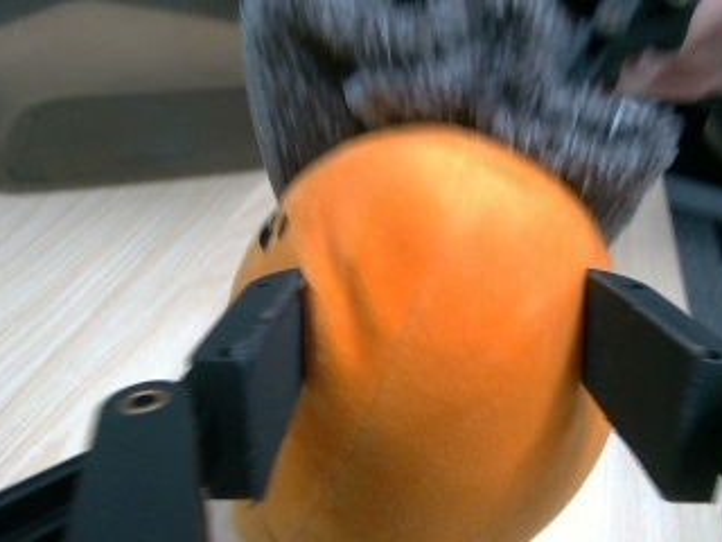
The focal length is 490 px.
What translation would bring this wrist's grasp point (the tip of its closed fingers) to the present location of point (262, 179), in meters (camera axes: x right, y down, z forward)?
(-0.082, -0.066, 0.210)

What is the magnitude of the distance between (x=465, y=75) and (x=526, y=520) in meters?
0.089

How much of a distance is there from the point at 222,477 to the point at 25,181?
0.305m

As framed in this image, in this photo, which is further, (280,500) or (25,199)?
(25,199)

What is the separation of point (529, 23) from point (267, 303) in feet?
0.248

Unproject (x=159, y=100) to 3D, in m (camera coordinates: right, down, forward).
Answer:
(-0.112, -0.095, 0.279)

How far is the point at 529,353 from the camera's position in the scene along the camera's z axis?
84 millimetres

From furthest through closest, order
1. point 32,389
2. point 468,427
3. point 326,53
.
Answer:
1. point 32,389
2. point 326,53
3. point 468,427

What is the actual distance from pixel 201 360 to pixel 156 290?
8.10 inches

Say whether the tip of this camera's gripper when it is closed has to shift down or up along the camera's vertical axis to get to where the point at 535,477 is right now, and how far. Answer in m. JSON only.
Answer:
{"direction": "down", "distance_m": 0.030}

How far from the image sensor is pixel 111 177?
1.019ft

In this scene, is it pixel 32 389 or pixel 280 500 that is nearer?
pixel 280 500

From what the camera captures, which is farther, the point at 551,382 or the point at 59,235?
the point at 59,235

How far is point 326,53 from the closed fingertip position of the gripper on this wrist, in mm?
63

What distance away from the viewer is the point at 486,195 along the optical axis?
80mm

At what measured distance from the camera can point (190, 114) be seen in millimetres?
289

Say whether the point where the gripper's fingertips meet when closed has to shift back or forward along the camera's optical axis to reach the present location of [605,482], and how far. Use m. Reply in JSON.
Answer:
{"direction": "forward", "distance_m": 0.074}

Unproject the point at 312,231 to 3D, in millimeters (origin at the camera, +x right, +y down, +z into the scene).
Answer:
(-9, -7, 92)

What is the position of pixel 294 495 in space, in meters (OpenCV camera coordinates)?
(-0.011, 0.039, 0.086)

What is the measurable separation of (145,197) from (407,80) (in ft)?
0.808

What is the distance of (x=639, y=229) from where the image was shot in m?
0.295

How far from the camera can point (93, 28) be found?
0.243 metres

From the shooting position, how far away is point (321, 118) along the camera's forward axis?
0.402 ft

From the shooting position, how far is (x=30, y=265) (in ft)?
0.868

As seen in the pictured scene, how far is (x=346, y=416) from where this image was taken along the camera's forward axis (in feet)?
0.273

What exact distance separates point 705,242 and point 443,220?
4.773 feet

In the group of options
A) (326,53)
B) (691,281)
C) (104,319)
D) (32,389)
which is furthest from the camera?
(691,281)
